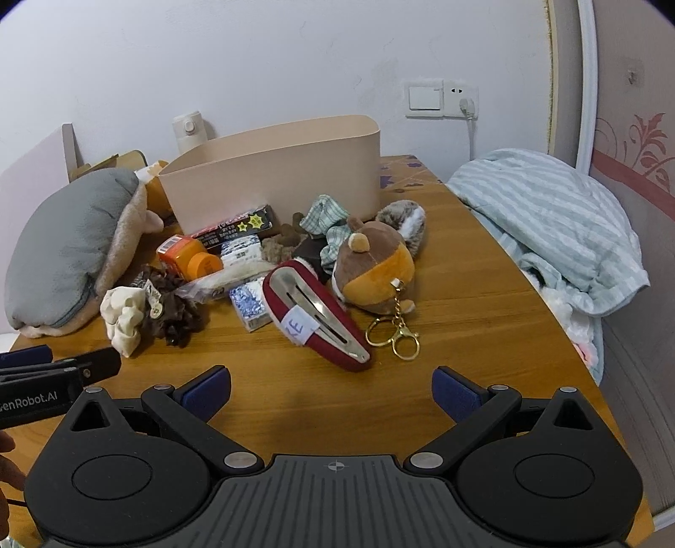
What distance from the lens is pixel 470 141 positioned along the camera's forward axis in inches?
24.27

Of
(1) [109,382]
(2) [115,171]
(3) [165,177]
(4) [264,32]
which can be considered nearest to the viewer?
(1) [109,382]

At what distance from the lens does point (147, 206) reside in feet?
1.542

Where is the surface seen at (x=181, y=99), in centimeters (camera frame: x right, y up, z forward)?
(-32.9, 42.0, 51.7)

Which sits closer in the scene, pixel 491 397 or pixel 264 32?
pixel 491 397

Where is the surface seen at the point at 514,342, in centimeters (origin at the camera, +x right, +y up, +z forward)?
(14.5, -3.8, 22.5)

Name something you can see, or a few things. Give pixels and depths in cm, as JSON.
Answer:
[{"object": "green checked scrunchie", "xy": [328, 223], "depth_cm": 28.4}, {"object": "striped cloth", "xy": [548, 218], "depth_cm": 36.2}, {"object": "red hair clip", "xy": [316, 318], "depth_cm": 23.3}, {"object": "brown-and-orange plush keychain", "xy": [376, 261], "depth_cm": 22.1}]

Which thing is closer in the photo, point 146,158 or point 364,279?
point 364,279

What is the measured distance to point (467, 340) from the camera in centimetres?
23.6

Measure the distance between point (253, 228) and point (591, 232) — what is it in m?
0.432

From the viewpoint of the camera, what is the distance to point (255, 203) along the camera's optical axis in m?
0.359

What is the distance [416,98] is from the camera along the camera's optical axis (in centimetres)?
55.4

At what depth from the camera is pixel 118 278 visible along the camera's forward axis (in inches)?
15.24

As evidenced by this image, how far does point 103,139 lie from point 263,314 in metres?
0.686

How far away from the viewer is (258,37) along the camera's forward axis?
45.5cm

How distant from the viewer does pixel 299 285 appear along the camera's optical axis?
24.2 centimetres

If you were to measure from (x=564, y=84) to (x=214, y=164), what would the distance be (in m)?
0.800

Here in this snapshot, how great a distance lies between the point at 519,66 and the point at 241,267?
74.1cm
